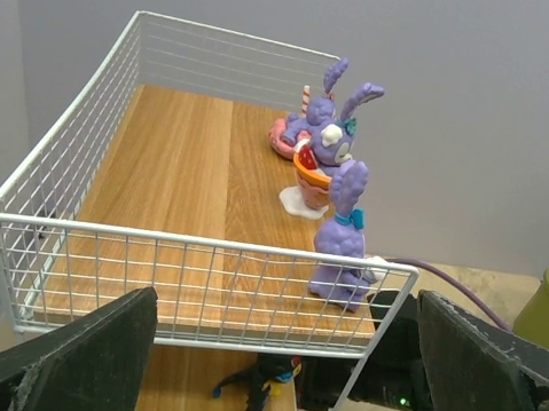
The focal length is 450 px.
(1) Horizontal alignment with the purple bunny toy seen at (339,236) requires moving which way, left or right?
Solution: right
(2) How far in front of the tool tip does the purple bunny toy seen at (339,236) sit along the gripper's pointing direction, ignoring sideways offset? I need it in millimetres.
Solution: 85
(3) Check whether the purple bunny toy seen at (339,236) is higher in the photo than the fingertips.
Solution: yes
